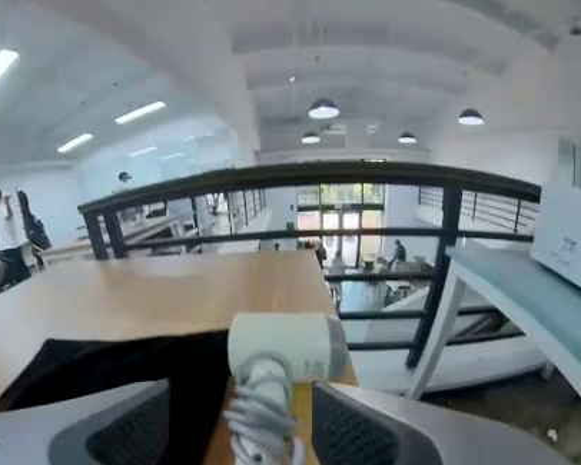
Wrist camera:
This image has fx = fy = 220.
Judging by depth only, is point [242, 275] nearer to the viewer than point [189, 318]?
no
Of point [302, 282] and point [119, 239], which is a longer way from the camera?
Point [119, 239] sits farther back.
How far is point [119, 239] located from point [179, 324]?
Around 31.3 inches, point to point.
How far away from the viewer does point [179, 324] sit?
Roughly 11.6 inches.
